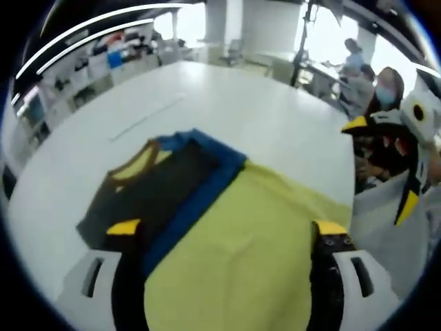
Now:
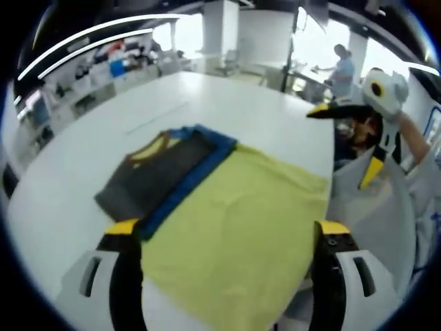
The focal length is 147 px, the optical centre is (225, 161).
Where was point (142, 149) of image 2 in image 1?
[126, 166]
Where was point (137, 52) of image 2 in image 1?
[137, 42]
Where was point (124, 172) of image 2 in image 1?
[107, 196]
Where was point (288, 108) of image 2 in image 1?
[300, 107]
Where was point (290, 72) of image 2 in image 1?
[302, 64]
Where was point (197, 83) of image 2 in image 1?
[198, 74]
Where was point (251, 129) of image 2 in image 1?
[263, 137]
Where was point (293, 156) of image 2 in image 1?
[313, 176]
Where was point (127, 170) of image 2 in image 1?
[108, 195]
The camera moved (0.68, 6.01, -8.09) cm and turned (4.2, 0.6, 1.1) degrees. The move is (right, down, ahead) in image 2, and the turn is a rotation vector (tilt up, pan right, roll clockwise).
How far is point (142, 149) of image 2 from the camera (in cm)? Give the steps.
Match in image 1: (126, 166)
Lens distortion: too large to triangulate
Depth by eye ≈ 33.6 cm
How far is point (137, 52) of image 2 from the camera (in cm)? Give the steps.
Match in image 1: (137, 42)
Lens distortion: too large to triangulate
Depth by eye ≈ 281.5 cm
